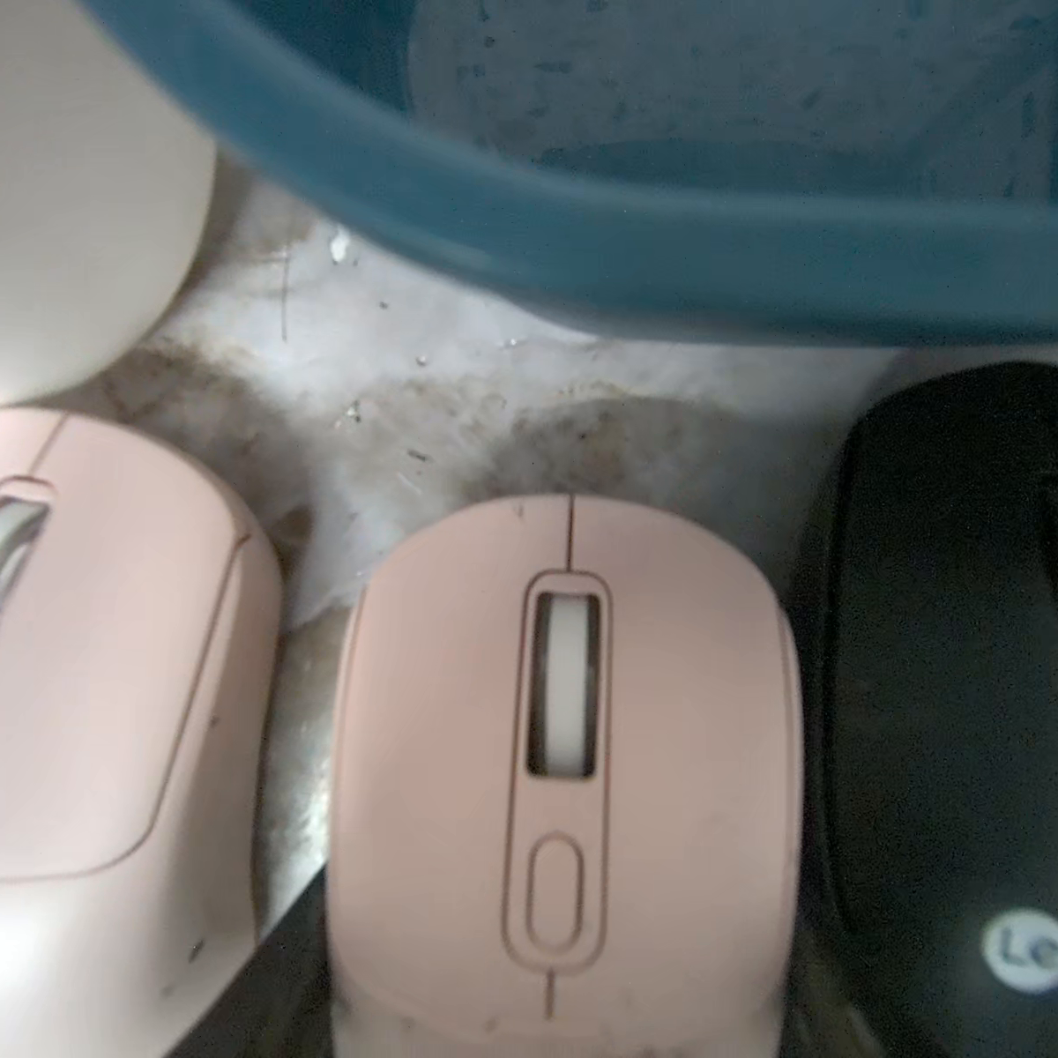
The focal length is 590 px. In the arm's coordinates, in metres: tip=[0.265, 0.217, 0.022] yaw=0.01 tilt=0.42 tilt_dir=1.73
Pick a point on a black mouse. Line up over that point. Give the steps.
Black mouse: at (1041, 697)
Spot straight below the gripper: (559, 865)
Error right in the image ≈ 0.059 m
Error up in the image ≈ 0.032 m
Image right, in the arm's axes = (cos(yaw), sin(yaw)) = (cos(0.01), sin(0.01)) = (1.000, 0.010)
Image up, in the arm's axes = (-sin(yaw), cos(yaw)) = (-0.010, 1.000)
Move = error right × image right + error up × image up = 0.059 × (1.000, 0.010) + 0.032 × (-0.010, 1.000) = (0.059, 0.033) m
New position = tip + move = (0.265, 0.217) + (0.059, 0.033) = (0.324, 0.250) m
Distance to move = √(0.059² + 0.033²) = 0.068 m
Lined up before the move (within 0.02 m)? 0.068 ≥ 0.02, so no
